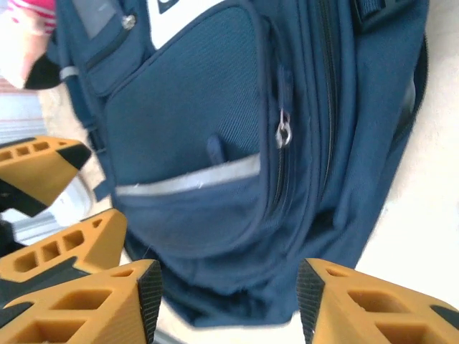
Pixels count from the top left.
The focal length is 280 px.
Prompt: Gripper needs to face the zip at 128,21. What's the shift across and up/down? Answer in a sentence.
Response: The alignment correction needed for the zip at 128,21 in the gripper's frame is 98 mm to the left and 79 mm up.

Prompt: Is the arm lined up on the bag at 249,125, give or take 10 mm?
Response: No.

Prompt: Along the tool's pointing axis, how far past the tip is the bag at 249,125? Answer in a sentence.
Response: The fingertips would draw level with the bag at 249,125 after a forward move of 97 mm.

